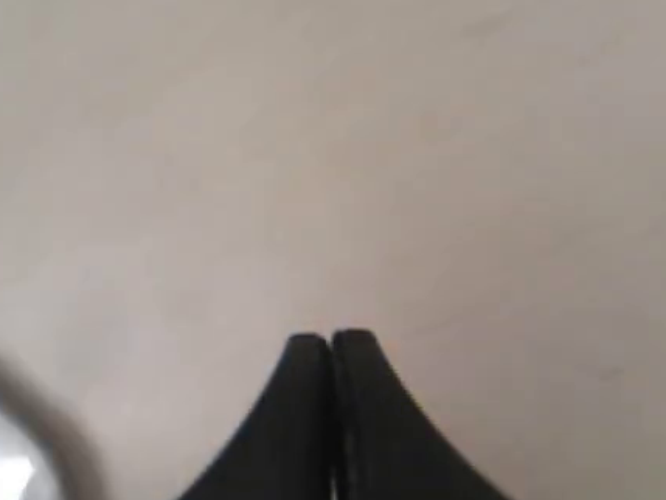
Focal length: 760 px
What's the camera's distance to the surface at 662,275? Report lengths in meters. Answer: 0.189
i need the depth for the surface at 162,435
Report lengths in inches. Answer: 10.0
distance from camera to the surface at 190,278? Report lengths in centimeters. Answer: 24.6
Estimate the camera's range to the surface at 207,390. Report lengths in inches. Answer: 9.7
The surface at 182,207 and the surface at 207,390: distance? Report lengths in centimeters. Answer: 5.9
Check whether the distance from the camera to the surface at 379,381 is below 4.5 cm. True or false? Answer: false
